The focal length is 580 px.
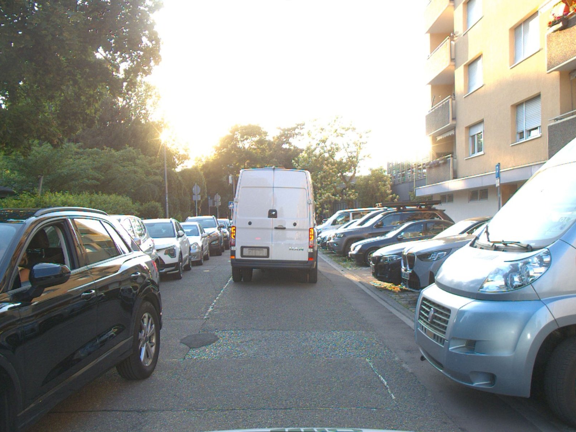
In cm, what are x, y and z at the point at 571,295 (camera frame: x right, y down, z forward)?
(208, 55, 427)

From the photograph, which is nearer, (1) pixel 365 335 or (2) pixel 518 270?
(2) pixel 518 270

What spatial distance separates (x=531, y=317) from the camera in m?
4.32

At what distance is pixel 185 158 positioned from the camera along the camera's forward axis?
7080 cm

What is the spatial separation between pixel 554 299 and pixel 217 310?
6.28 metres

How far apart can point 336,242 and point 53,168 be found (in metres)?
16.8

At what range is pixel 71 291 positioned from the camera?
4177 millimetres

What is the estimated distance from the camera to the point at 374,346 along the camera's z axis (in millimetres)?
7098

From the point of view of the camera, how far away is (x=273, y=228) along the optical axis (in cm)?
1294

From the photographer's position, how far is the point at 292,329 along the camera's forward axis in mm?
8096

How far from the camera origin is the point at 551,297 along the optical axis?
433 centimetres

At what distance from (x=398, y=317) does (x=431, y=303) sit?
12.4 ft

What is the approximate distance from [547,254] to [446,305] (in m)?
0.96

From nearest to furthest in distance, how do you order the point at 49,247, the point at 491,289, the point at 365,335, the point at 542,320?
the point at 542,320
the point at 491,289
the point at 49,247
the point at 365,335

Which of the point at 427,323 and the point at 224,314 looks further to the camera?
the point at 224,314

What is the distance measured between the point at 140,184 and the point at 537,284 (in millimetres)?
36133

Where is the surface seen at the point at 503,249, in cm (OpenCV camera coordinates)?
(193, 29, 520)

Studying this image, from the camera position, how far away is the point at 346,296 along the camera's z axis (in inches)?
461

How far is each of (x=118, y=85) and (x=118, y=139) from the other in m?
36.6

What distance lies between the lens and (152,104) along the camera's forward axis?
67.9 metres

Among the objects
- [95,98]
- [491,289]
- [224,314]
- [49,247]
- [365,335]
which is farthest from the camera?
[95,98]

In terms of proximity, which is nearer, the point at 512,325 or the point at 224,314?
the point at 512,325

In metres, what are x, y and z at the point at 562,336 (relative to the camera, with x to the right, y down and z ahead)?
(2.18, 0.91, 4.65)
